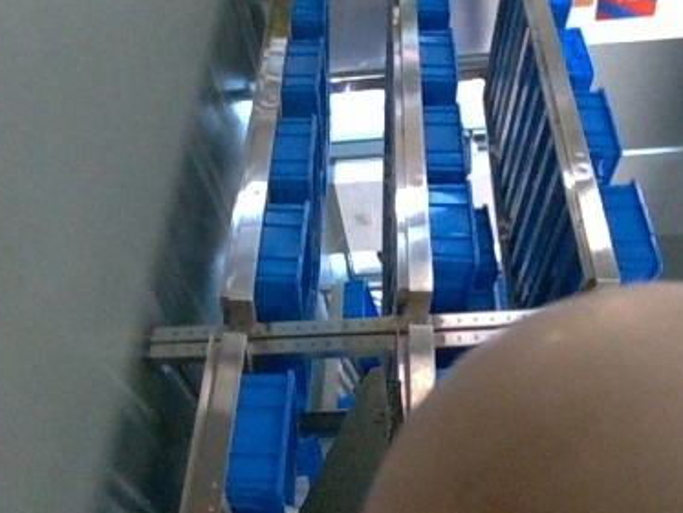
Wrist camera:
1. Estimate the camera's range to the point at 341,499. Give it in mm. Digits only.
95
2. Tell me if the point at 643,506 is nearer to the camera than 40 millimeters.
No.
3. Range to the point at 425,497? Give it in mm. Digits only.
79
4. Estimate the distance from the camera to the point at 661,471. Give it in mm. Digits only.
70
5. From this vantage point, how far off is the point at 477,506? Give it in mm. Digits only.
75
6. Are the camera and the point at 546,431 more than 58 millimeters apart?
Yes.
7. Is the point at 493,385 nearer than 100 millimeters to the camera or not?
Yes.
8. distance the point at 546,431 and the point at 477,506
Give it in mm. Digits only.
11
